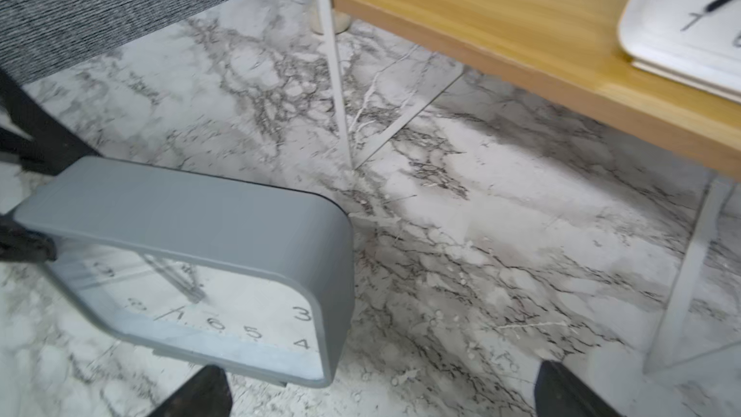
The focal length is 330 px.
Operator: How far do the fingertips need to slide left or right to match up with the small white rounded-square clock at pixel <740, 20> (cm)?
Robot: Right: 13.3 cm
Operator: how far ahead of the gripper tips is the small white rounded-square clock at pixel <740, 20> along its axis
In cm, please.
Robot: 7.5 cm
